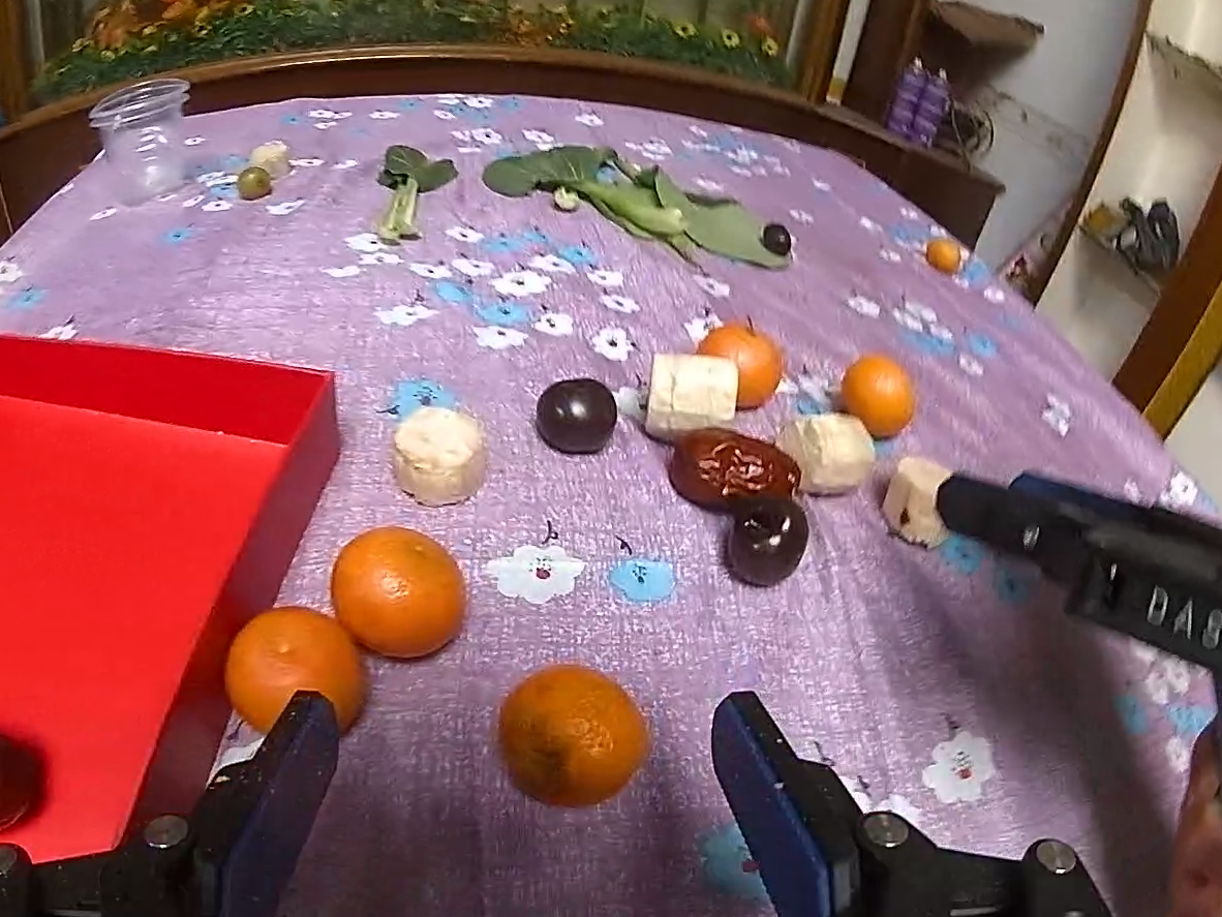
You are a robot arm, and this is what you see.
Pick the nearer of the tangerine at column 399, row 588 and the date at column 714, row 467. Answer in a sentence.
The tangerine is in front.
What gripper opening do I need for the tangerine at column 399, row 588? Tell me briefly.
Looks like 3.3 centimetres.
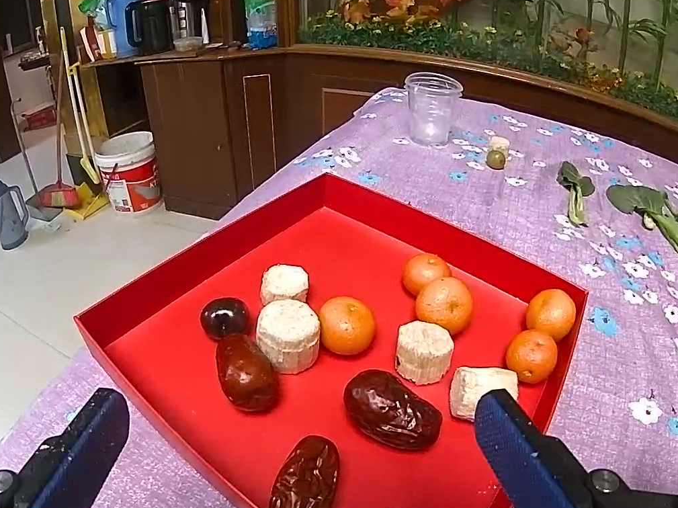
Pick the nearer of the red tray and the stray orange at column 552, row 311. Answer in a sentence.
The stray orange is in front.
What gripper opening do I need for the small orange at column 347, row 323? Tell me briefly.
Looks like 3.1 centimetres.
